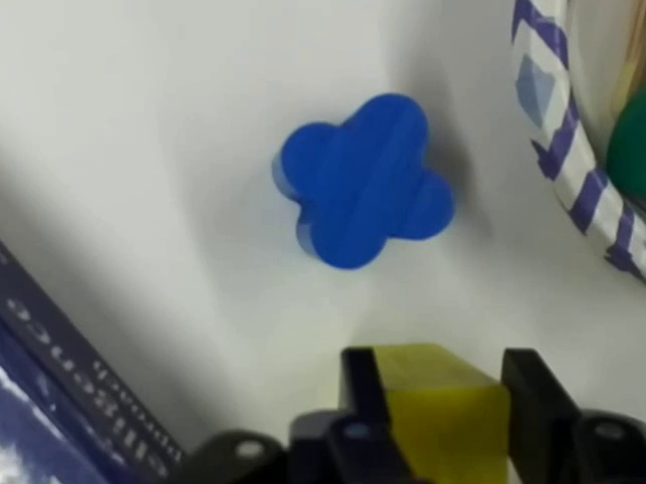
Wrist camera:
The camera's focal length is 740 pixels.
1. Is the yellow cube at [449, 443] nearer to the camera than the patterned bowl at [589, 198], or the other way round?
The yellow cube
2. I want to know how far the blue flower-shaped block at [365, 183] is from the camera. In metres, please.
0.179 metres
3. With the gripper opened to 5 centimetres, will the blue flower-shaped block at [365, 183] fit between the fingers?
Yes
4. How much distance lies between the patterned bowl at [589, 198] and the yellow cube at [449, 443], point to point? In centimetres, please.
7.5 centimetres
